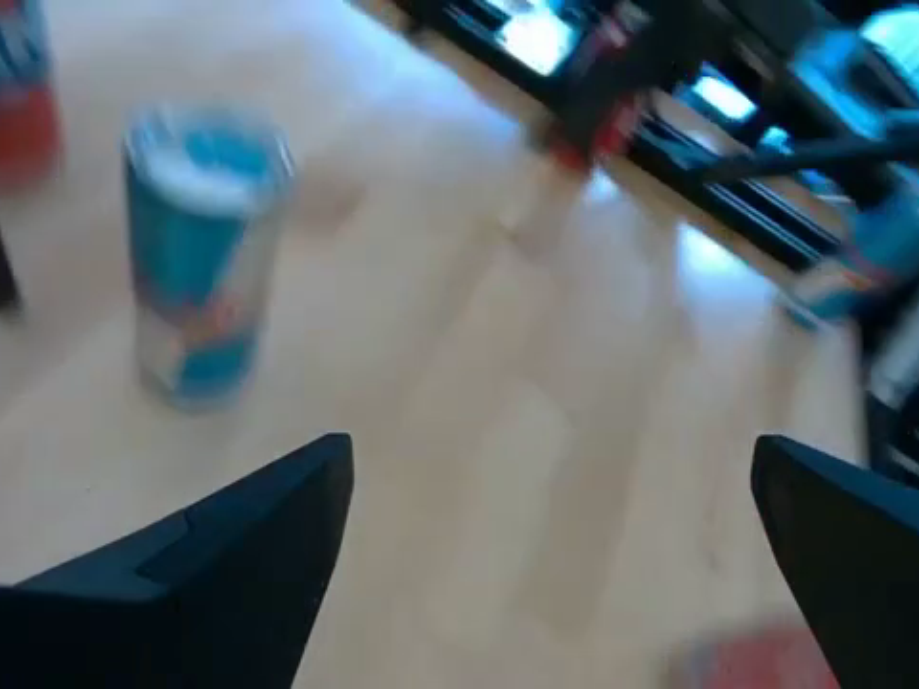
The round aluminium-topped can at (x=205, y=154) would fall on which page of a book spread, right or left, if the image is printed as-is?
left
A vertical line starts at the photo's centre and slides sideways. To cross the round aluminium-topped can at (x=205, y=154) before reaching a side edge, which way should it slide, left or right?
left
